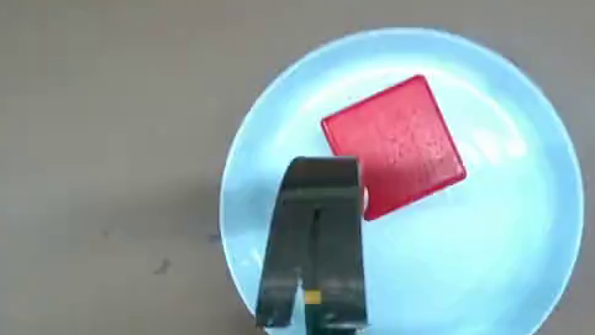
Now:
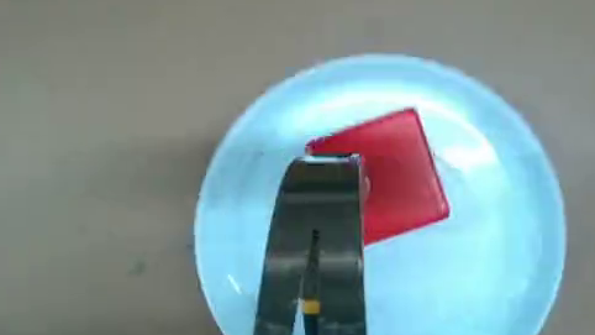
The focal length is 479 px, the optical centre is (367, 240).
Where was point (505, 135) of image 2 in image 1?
[515, 99]
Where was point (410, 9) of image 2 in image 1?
out of view
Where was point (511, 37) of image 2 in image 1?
[515, 2]
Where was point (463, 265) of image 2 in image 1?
[481, 234]
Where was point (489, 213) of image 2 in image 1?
[504, 179]
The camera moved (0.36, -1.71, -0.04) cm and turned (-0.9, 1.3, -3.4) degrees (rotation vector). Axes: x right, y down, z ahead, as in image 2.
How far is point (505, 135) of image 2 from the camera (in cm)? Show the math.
In image 1: (515, 99)
Lens distortion: small
Corrected for the turn = (515, 99) rotated by (0.9, -1.3, 3.4) degrees = (512, 101)
Disparity in y = 101 - 135 = -34 px
Pixels from centre = 101 - 240 = -139 px
Depth = (focal length × move down - pixels from centre × move ahead) / disparity = (479 × (-1.71) - (-139) × (-0.04)) / (-34) = (-819.09 - 5.56) / (-34) = -824.65 / (-34) = 24.3 cm
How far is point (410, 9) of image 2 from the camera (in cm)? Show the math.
In image 1: out of view, so can't triangulate
Depth ≈ 23.8 cm
